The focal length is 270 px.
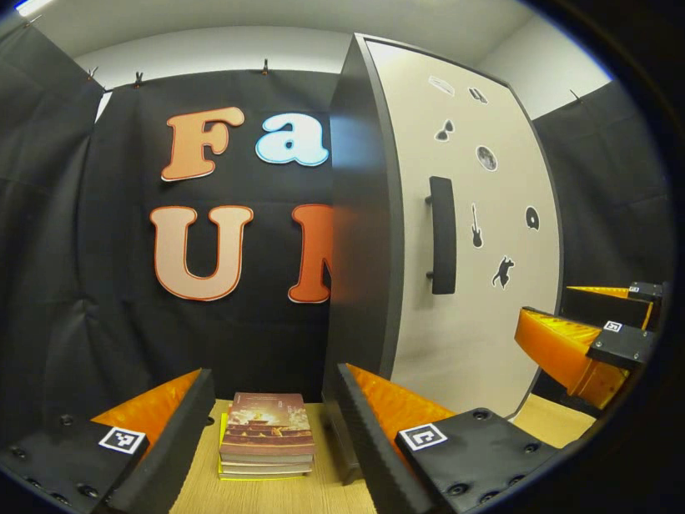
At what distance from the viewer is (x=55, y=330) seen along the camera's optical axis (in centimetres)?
39.6

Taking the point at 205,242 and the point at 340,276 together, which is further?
the point at 205,242

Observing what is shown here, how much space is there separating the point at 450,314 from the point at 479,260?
0.09m

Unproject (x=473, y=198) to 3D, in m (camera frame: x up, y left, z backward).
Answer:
(0.090, -0.194, -0.346)

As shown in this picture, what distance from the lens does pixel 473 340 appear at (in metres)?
0.35

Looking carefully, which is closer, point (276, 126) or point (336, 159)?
point (336, 159)

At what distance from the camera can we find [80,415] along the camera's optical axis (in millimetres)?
372

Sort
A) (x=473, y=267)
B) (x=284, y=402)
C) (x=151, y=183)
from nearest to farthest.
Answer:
(x=473, y=267) < (x=284, y=402) < (x=151, y=183)

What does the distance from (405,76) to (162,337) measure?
97.8 cm

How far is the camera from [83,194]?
0.55 m

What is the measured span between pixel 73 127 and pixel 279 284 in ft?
3.29

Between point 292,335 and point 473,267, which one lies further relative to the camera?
point 292,335

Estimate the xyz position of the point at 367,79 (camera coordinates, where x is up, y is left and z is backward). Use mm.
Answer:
(324, -66, -351)

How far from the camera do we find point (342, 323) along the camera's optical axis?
548 mm

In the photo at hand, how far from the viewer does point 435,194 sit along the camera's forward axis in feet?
0.95

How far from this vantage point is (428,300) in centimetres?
32.5

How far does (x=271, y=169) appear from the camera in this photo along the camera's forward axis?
772mm

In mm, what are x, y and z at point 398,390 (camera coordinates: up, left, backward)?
(-77, -33, -121)

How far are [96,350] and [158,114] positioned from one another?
99.6cm

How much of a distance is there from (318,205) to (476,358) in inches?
24.70

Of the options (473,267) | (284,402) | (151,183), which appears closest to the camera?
(473,267)

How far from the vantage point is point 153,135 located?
674 mm

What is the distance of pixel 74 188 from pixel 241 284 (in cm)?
71.0
